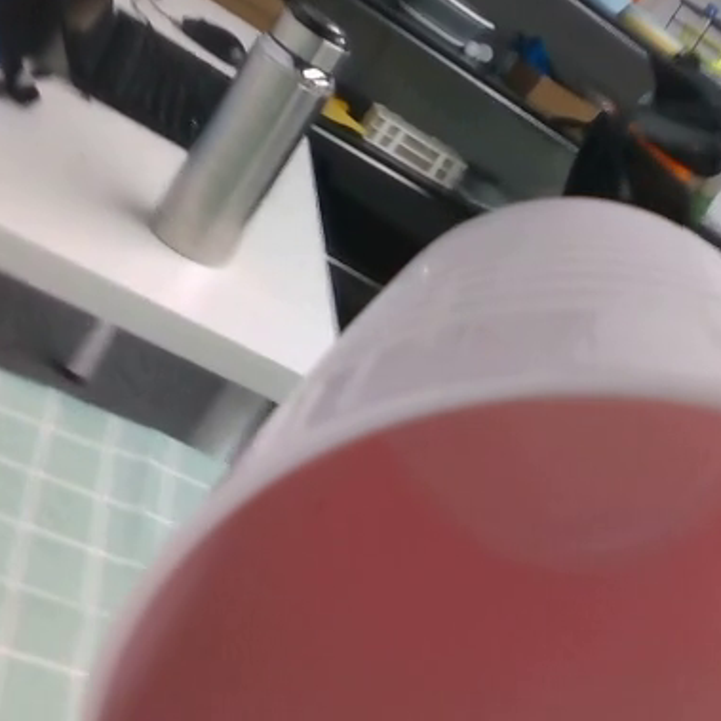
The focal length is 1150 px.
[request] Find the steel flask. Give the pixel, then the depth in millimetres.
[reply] (250,145), 1005 mm
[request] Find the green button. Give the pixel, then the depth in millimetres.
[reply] No green button in view, so I can't say.
